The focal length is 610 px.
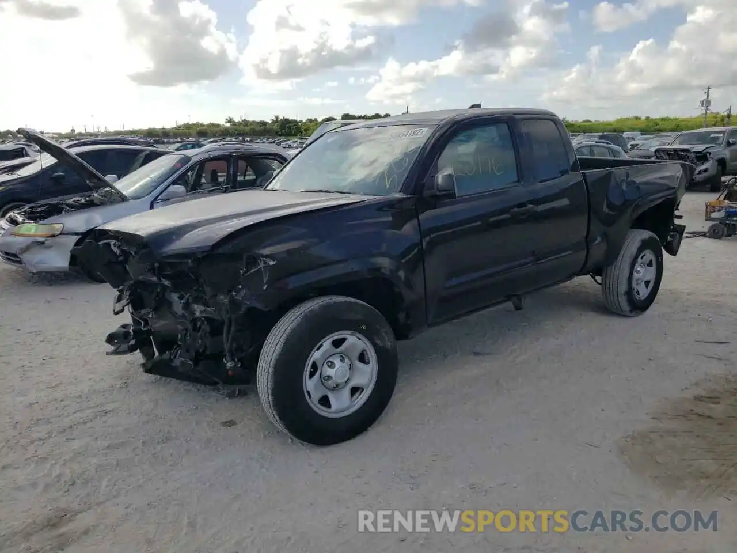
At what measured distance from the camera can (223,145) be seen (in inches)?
328

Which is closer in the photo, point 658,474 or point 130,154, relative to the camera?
point 658,474

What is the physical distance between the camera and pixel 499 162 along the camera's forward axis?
15.6 feet

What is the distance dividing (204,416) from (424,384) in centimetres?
159

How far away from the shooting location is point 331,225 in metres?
3.66

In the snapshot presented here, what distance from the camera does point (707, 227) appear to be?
1055 cm

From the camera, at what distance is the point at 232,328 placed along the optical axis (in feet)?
11.7

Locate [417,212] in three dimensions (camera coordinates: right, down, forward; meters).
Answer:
(0.33, -0.42, 4.06)

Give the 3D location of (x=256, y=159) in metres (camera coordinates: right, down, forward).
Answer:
(-1.53, -1.59, 8.34)

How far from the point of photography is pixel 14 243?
292 inches

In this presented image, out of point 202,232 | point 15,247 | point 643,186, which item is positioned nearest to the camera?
point 202,232

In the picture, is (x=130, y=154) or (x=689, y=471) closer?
(x=689, y=471)

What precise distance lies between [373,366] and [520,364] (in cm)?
162

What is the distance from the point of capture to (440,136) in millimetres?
4348

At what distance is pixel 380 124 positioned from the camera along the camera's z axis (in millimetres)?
4918

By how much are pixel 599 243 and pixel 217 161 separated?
194 inches

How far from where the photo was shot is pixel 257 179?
830 cm

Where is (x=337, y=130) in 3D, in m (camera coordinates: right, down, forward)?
(-0.27, -1.27, 5.32)

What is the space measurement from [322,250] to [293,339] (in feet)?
1.78

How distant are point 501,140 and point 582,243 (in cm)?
125

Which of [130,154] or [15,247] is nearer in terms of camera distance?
[15,247]

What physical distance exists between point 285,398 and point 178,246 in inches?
41.2

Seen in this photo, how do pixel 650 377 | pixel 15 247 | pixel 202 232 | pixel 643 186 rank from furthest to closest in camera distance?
pixel 15 247 > pixel 643 186 > pixel 650 377 > pixel 202 232
